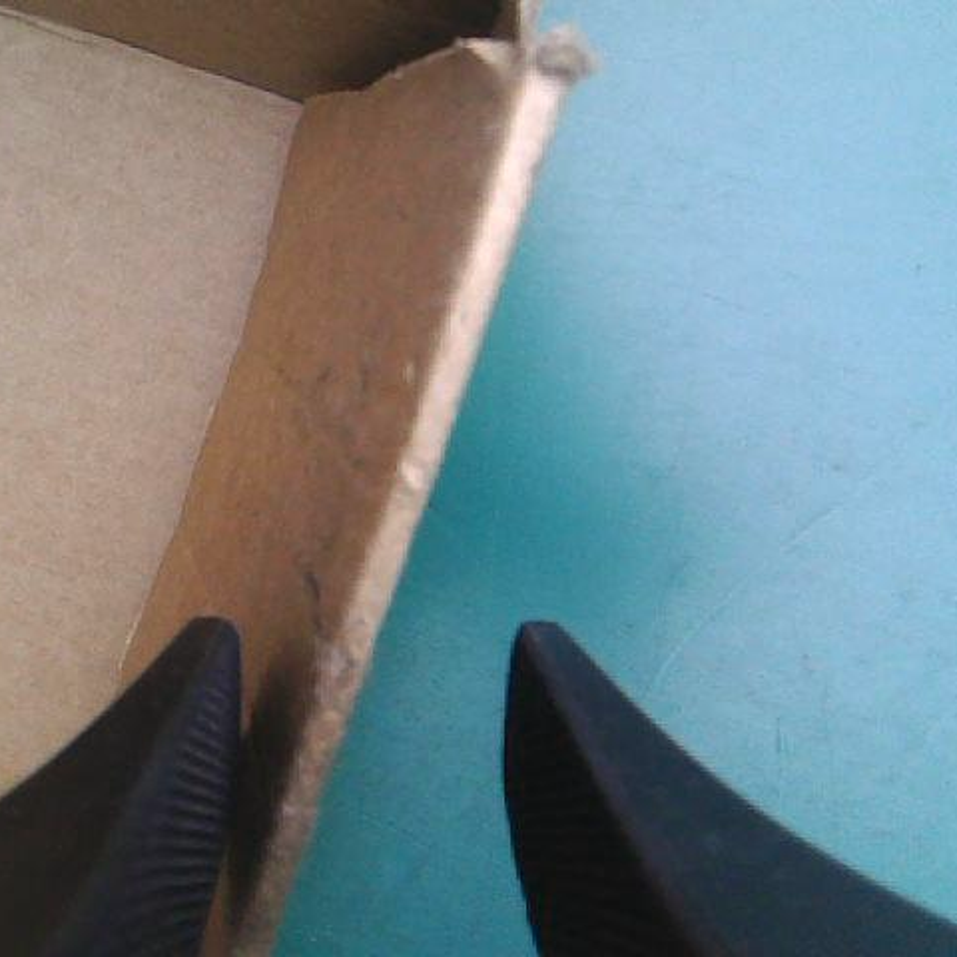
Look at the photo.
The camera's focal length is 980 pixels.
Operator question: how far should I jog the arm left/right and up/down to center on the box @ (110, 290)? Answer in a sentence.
In the plane normal to the approach direction, the tool must move to align with the box by 2.1 inches left and 1.1 inches up.
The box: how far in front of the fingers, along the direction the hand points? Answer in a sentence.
The box lies ahead of the gripper tips, along the gripper axis, by 3.8 inches.
